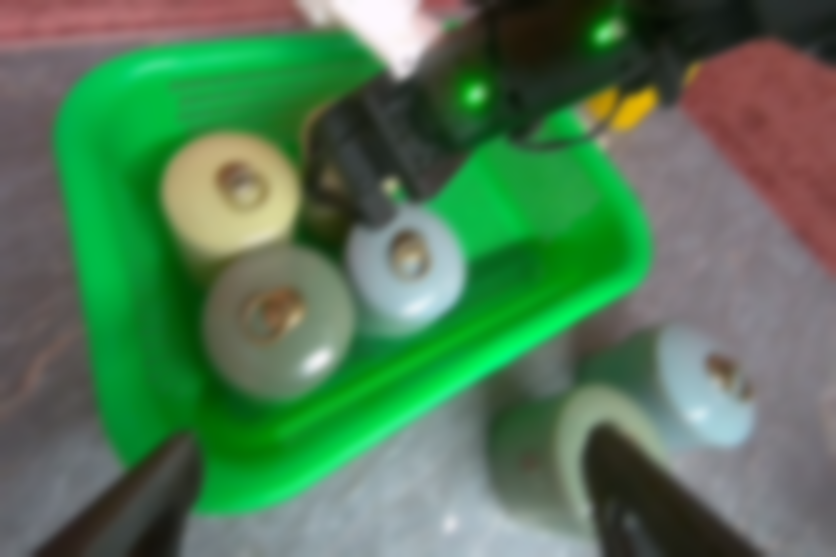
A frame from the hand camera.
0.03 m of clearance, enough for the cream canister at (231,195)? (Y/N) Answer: N.
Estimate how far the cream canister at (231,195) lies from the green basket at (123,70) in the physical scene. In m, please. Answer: 0.112
